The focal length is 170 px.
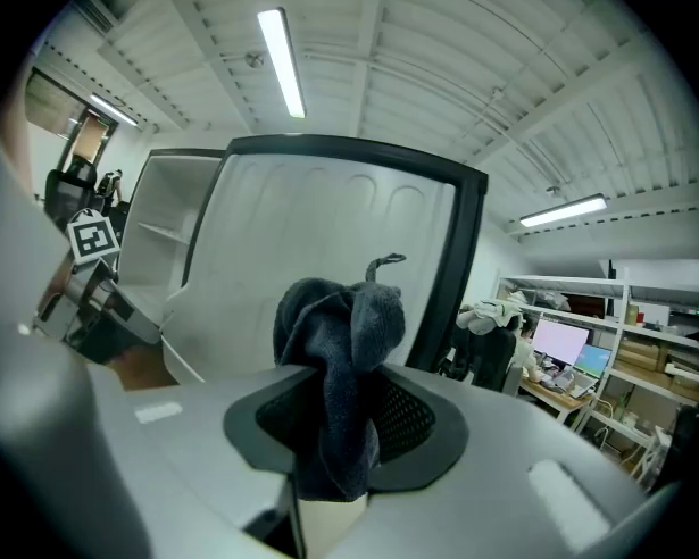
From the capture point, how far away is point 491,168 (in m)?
1.550

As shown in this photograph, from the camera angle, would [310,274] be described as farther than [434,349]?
Yes

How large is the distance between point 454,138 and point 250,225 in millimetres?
2413

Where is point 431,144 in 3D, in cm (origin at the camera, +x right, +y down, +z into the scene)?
(103.5, -170.5, 172.0)

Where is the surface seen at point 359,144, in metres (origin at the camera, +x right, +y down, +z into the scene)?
(0.013, -0.169, 0.183)

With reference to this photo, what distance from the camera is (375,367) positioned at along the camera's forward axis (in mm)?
88

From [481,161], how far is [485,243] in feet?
4.830

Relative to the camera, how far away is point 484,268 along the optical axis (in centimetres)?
243.6

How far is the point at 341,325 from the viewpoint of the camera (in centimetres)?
9.6

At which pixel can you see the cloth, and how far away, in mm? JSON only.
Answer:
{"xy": [340, 331], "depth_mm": 95}

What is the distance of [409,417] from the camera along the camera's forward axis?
0.064m

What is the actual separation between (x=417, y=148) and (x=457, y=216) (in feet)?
8.249

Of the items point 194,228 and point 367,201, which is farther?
point 194,228

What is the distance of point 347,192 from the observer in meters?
0.195

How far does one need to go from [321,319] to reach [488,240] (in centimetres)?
340.3

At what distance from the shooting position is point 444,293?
0.162 meters

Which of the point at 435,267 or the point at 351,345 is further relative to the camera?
the point at 435,267

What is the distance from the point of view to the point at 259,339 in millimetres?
211
